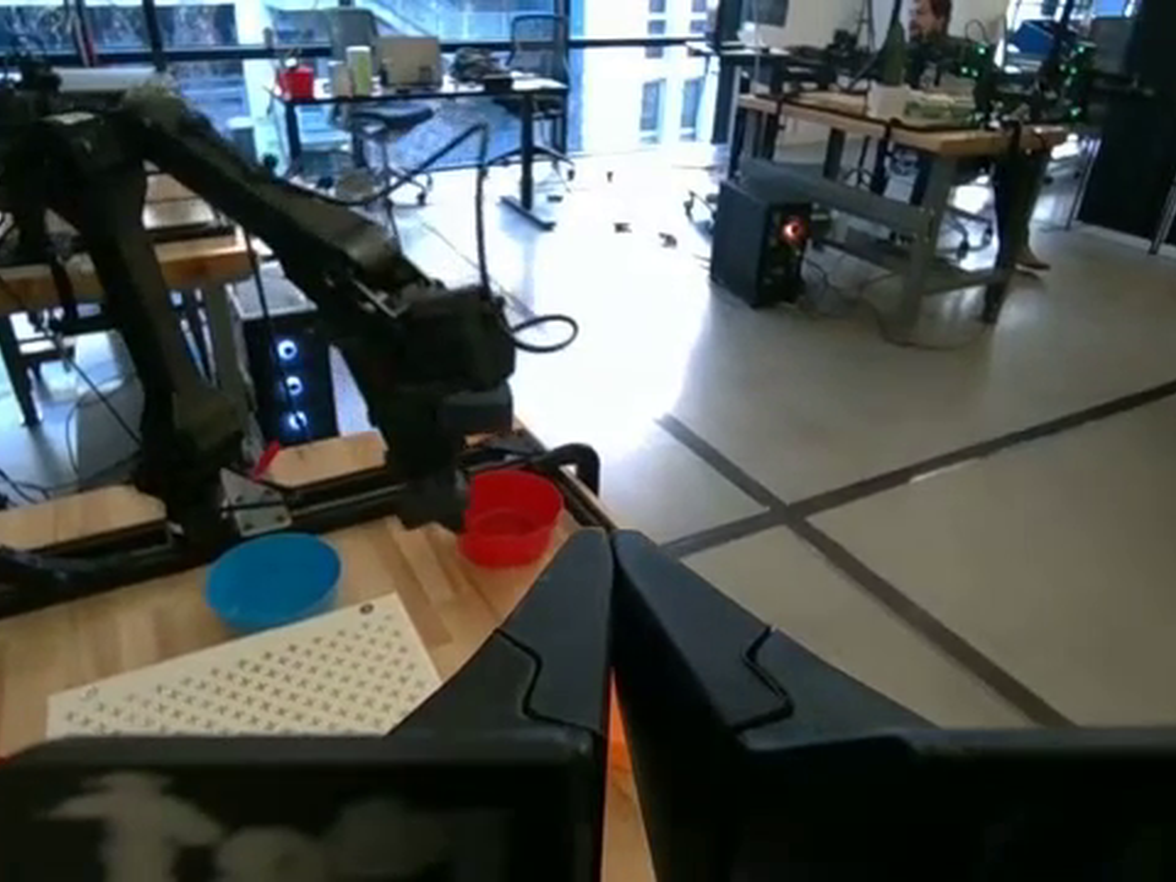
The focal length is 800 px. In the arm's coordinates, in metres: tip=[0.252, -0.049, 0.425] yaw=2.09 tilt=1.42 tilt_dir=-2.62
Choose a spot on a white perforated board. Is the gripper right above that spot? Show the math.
White perforated board: at (334, 674)
Spot straight below the gripper: below the picture
Gap right in the picture ≈ -0.153 m
Gap up in the picture ≈ 0.272 m
Picture right, in the arm's axes = (cos(yaw), sin(yaw)) = (cos(2.09), sin(2.09)) = (-0.496, 0.868)
Picture up, in the arm's axes = (-sin(yaw), cos(yaw)) = (-0.868, -0.496)
Move = gap right × picture right + gap up × picture up = -0.153 × (-0.496, 0.868) + 0.272 × (-0.868, -0.496) = (-0.160, -0.268) m
Goal = tip + move = (0.252, -0.049) + (-0.160, -0.268) = (0.092, -0.317) m
Distance to move = √((-0.160)² + (-0.268)²) = 0.312 m
Lined up (within 0.02 m)? 0.312 ≥ 0.02, so no
